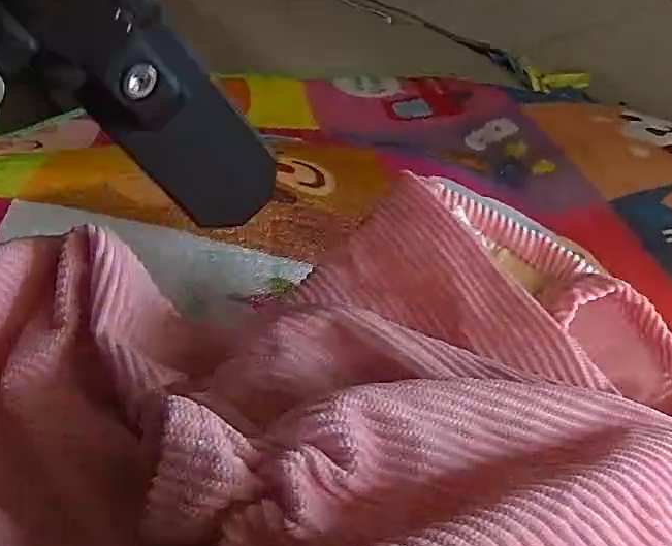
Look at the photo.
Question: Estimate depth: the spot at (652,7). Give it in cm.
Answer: 124.6 centimetres

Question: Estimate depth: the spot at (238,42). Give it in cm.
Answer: 113.8 centimetres

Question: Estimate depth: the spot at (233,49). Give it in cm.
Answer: 110.0 centimetres

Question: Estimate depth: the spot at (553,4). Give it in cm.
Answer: 137.0 centimetres

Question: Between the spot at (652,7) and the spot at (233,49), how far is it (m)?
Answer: 0.735 metres

